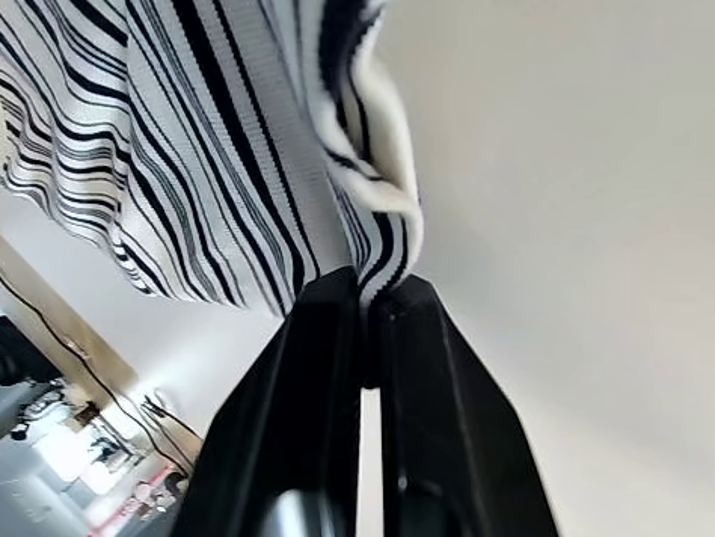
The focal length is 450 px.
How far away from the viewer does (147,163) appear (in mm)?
141

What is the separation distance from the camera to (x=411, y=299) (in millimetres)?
74

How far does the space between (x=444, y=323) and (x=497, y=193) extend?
0.028 m

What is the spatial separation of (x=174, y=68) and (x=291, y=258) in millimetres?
51

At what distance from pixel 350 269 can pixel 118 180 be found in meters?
0.116

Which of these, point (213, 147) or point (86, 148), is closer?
point (213, 147)

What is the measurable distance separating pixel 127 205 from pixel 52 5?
2.55 inches

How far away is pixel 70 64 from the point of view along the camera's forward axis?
0.436 feet

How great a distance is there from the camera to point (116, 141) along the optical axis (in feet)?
0.477

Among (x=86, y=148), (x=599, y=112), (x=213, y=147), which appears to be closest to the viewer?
(x=599, y=112)

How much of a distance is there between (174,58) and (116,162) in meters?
0.065

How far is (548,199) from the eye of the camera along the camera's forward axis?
78mm

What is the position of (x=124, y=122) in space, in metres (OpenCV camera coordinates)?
(-0.067, -0.042, 0.136)

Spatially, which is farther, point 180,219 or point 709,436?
point 180,219

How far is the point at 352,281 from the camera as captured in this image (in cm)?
7.9

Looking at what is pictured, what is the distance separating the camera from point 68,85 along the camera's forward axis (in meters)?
0.139

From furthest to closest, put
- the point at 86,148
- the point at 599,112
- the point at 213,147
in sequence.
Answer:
the point at 86,148
the point at 213,147
the point at 599,112

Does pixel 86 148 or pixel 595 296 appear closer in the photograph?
pixel 595 296

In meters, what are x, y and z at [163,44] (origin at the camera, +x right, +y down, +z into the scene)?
(-0.042, -0.049, 0.102)

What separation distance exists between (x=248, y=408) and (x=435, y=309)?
0.102ft

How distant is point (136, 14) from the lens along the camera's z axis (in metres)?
0.101

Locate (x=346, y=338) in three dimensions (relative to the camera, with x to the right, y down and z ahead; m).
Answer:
(-0.002, 0.011, 0.069)

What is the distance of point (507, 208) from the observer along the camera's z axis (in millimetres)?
83
